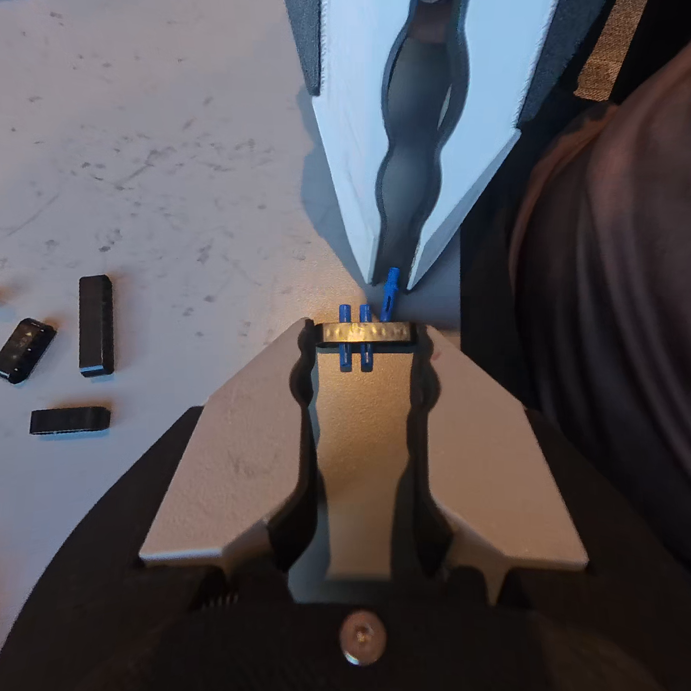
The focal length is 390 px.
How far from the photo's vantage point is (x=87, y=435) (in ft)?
0.47

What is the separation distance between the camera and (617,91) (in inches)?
15.20

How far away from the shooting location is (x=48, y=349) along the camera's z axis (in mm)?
153

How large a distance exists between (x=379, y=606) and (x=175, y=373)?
123mm

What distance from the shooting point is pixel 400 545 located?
0.13 meters

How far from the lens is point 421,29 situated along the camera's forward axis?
15.6cm

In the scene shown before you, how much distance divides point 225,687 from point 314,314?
12.5cm

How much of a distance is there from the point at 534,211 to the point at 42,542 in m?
0.30

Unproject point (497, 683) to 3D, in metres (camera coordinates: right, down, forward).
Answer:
(0.018, 0.040, 0.043)

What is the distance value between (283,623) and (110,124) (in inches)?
8.24

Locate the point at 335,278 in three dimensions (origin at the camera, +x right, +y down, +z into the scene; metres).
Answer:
(-0.003, -0.027, 0.163)

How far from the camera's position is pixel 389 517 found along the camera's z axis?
0.14m

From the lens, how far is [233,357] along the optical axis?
0.15m

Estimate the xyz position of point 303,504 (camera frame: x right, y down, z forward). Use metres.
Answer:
(-0.007, 0.030, 0.071)

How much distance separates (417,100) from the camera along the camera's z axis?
189 millimetres

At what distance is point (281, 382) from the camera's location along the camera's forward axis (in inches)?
4.01
